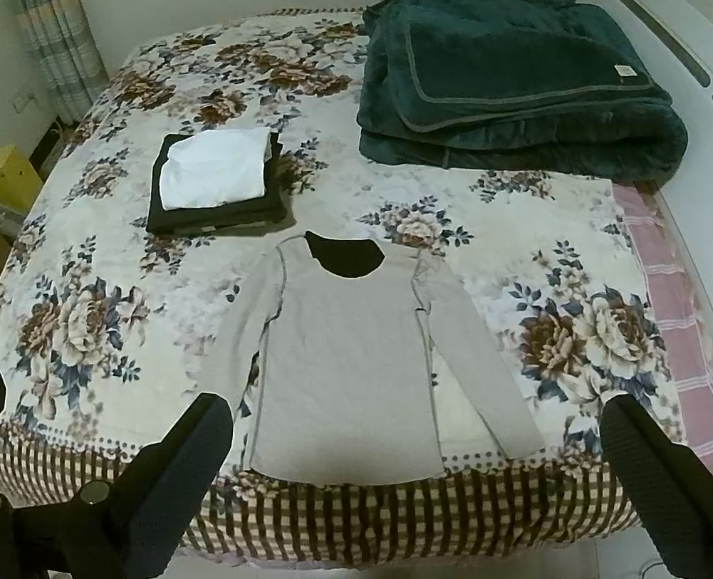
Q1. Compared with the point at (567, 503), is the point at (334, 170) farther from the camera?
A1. Yes

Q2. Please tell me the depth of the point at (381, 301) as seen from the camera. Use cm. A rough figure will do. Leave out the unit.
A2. 87

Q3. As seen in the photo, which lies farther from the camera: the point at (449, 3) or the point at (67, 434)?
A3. point at (449, 3)

